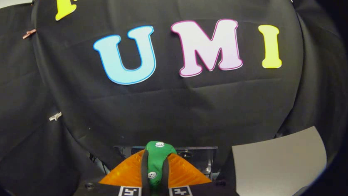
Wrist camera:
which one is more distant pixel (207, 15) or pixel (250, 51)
pixel (250, 51)
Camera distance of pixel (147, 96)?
28.8 inches
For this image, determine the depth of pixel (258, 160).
11.7 inches
